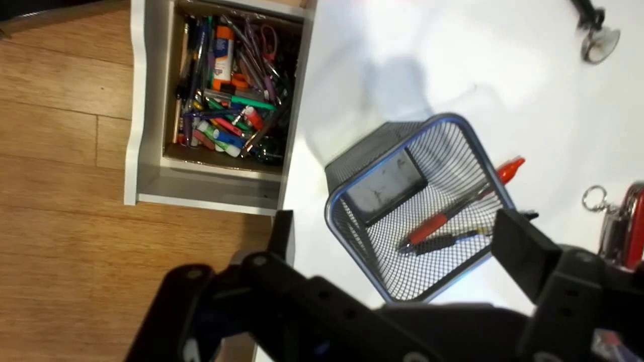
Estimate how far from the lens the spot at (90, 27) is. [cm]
91.0 cm.

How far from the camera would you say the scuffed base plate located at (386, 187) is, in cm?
34.1 cm.

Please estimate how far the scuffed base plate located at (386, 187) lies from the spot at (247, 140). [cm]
36.5 cm.

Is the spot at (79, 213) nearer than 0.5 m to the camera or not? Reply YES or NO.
NO.

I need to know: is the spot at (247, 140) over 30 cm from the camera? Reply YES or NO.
YES.

